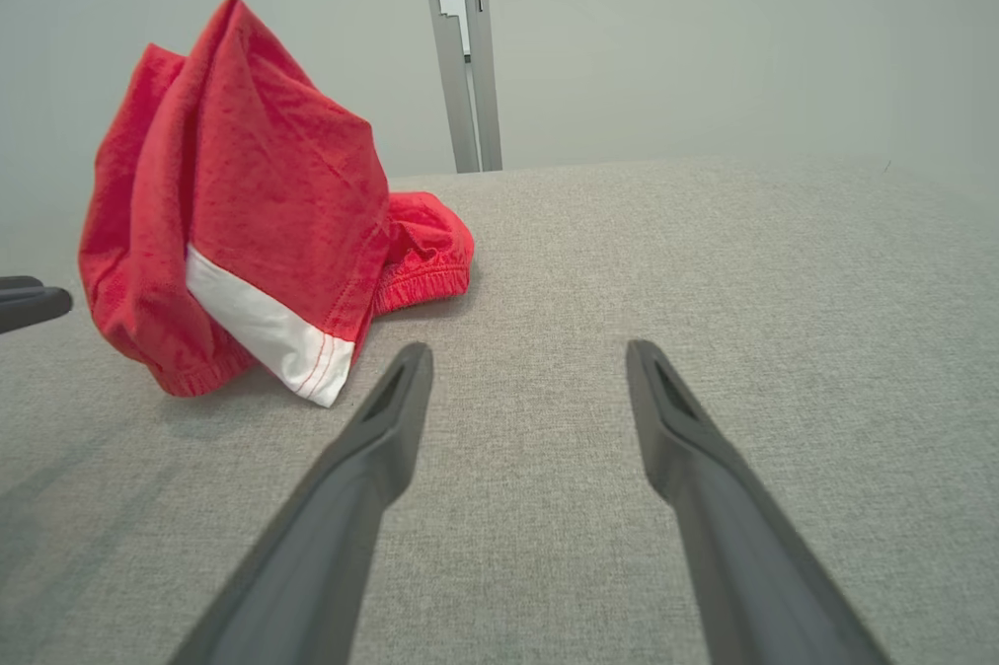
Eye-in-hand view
1. Compared with the red garment at [255, 243], is the grey cloth at [908, 359] on the right or the left in the picture?
(A) left
(B) right
(B)
2. If the fingers spread to 0.18 metres, is the red garment at [255, 243] too wide for them?
(A) Yes
(B) No
(B)
3. To reach the red garment at [255, 243], which vertical direction in the picture must the grey cloth at [908, 359] travel?
(A) down
(B) up
(B)
